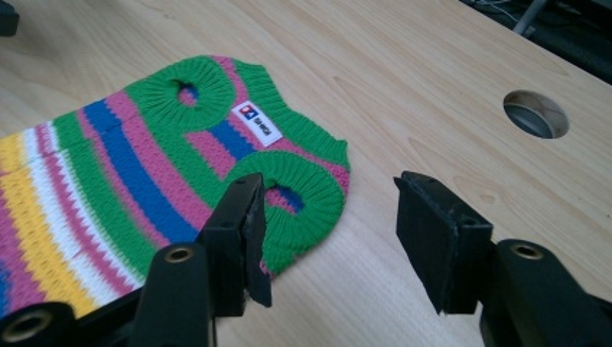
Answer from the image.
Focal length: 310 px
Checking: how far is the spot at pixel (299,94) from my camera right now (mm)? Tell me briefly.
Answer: From where the picture was taken, the spot at pixel (299,94) is about 236 mm away.
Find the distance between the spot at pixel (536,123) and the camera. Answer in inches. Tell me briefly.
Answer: Measured from the camera, the spot at pixel (536,123) is 10.0 in away.
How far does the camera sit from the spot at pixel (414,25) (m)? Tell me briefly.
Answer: The spot at pixel (414,25) appears at a camera distance of 0.293 m.
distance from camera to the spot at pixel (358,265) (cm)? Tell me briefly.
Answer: The distance from the camera to the spot at pixel (358,265) is 17.3 cm.
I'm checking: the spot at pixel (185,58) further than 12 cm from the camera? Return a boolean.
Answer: true
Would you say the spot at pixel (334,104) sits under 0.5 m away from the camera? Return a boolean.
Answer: true
